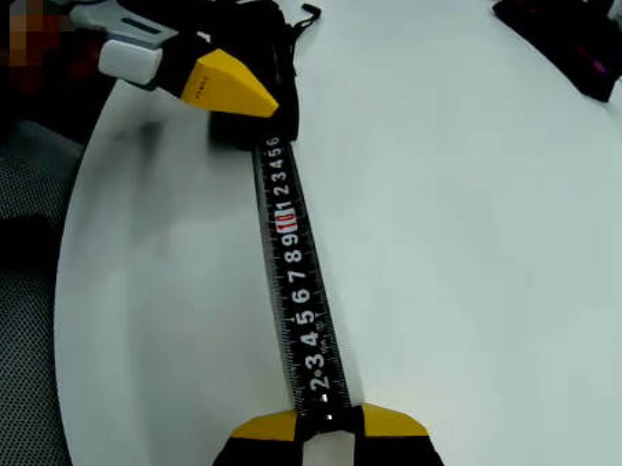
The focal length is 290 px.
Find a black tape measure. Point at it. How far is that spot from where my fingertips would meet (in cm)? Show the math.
Where the fingertips would meet: at (336, 397), depth ≈ 12.5 cm
Black tape measure: at (306, 333), depth ≈ 11.9 cm
Ahead = object depth - fingertip depth = 11.9 - 12.5 = -0.6 cm
Right of the fingertips ≈ -1.3 cm
Down from the fingertips ≈ -3.3 cm
Distance = √(ahead² + right² + down²) = √((-0.6)² + (-1.3)² + (-3.3)²) = 3.6 cm
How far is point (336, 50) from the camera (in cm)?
21.3
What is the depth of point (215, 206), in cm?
16.8
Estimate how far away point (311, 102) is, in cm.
19.4
